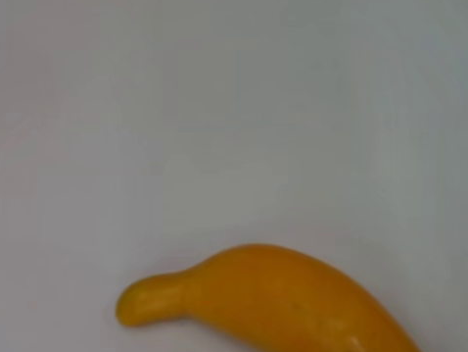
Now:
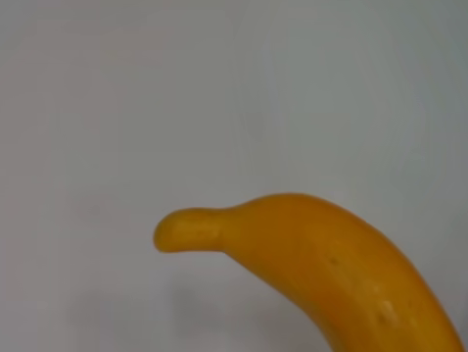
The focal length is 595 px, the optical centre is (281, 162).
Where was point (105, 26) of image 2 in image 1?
out of view
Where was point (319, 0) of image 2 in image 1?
out of view
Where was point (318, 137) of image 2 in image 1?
[403, 32]
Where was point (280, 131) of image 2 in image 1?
[357, 23]
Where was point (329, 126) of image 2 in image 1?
[417, 20]
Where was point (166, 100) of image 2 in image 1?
out of view
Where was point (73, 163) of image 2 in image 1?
[111, 44]
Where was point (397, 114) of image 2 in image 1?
out of view
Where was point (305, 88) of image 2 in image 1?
out of view
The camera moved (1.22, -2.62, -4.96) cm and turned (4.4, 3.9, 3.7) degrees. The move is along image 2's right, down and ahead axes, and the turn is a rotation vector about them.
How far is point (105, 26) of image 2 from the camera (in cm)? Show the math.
Match in image 1: out of view, so can't triangulate
Depth ≈ 34.5 cm
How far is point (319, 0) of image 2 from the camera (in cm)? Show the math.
Match in image 1: out of view, so can't triangulate
Depth ≈ 36.1 cm
